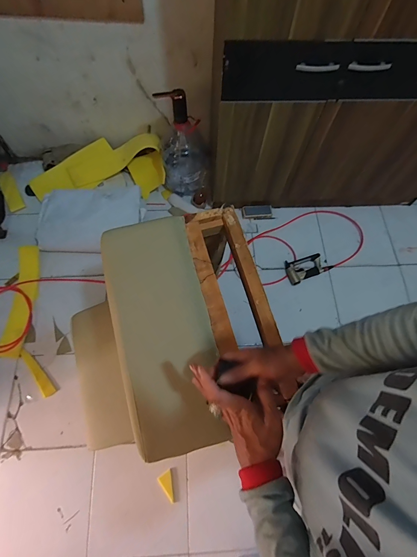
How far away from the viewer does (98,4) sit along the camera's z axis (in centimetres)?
111.9

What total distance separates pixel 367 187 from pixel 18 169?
202.5cm

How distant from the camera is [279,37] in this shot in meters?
0.88

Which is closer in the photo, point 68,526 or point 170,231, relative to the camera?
point 170,231

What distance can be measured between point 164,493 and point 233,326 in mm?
769

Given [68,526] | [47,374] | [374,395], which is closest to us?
[374,395]

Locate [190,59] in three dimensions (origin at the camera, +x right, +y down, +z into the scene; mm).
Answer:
(-80, -983, 1319)

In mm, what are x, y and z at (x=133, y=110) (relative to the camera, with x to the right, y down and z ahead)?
(-399, -887, 1554)

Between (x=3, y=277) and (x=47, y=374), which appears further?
(x=3, y=277)

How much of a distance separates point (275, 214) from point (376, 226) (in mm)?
572

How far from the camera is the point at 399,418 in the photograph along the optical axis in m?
0.25

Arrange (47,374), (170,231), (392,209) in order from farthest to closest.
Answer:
1. (392,209)
2. (47,374)
3. (170,231)

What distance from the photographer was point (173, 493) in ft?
3.99

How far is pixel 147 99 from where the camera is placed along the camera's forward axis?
1.49m

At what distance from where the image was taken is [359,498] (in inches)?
9.85

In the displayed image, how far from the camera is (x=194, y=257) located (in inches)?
30.40

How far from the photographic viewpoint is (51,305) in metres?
1.48

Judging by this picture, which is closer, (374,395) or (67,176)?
(374,395)

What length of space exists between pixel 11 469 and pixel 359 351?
4.865ft

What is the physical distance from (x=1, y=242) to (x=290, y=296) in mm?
1604

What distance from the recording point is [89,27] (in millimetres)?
1201

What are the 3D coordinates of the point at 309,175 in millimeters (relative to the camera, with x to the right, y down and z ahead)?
(513, -524, 1493)

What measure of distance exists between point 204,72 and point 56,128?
34.93 inches
